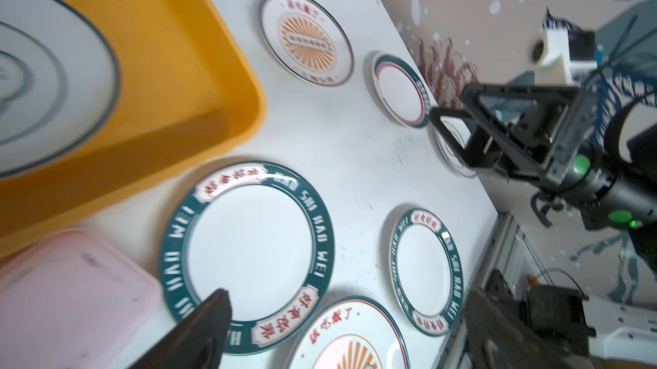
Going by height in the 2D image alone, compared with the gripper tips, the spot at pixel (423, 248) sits higher.
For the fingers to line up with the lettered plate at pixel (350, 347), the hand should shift 0.5 centimetres to the right.
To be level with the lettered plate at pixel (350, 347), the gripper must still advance 10.8 centimetres.
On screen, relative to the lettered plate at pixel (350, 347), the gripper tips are higher.
